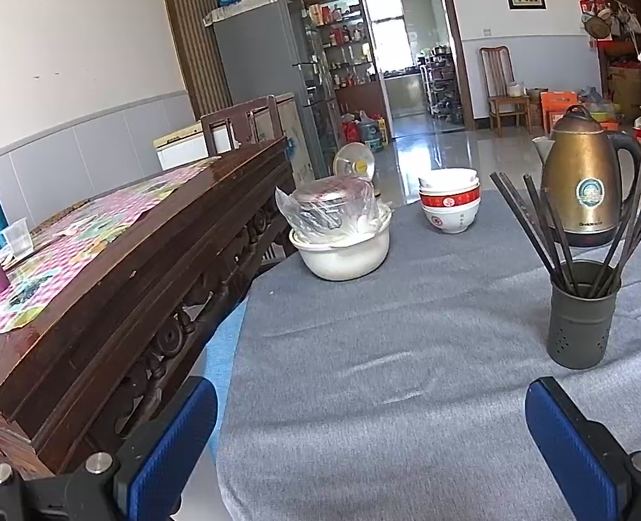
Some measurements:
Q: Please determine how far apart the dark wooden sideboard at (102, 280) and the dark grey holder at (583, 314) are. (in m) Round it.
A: About 0.53 m apart.
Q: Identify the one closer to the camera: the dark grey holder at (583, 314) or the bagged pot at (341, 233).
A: The dark grey holder is in front.
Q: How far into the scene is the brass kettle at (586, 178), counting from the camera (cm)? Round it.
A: Maybe 51 cm.
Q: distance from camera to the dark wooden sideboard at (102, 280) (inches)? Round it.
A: It's 16 in away.
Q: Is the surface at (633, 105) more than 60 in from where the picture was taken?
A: yes
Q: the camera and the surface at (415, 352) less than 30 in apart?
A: yes
